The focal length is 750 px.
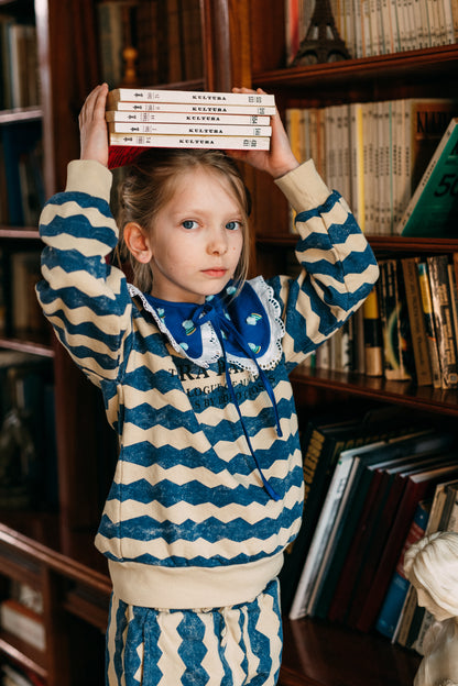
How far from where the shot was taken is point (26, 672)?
209 centimetres

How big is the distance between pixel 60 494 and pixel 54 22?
3.94 ft

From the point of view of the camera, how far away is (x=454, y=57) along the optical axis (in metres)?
1.18

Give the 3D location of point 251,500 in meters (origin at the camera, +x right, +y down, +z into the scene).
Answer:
(0.03, 0.23, 1.10)

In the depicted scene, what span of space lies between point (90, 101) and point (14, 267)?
124 centimetres

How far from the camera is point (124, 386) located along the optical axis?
109cm

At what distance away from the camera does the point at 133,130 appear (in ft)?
3.31

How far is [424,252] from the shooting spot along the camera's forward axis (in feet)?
4.69

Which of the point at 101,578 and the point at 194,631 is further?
the point at 101,578

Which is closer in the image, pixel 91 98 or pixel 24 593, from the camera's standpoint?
pixel 91 98

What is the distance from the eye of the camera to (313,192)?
1.18m

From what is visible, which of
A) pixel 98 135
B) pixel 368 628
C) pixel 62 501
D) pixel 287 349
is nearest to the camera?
pixel 98 135

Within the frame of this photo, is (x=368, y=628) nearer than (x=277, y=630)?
No

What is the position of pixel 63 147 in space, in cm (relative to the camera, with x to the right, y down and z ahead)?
(-41, -48, 183)

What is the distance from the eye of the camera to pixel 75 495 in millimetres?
1960

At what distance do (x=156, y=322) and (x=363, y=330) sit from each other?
20.1 inches

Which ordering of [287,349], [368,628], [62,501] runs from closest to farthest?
1. [287,349]
2. [368,628]
3. [62,501]

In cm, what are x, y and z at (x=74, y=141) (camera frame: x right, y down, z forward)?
(-38, -50, 185)

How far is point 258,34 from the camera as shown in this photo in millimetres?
1493

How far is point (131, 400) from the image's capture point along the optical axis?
42.9 inches

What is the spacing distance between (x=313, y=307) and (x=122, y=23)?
103 cm

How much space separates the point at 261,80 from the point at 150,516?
2.88 feet

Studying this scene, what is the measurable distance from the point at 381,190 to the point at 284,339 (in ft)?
1.30
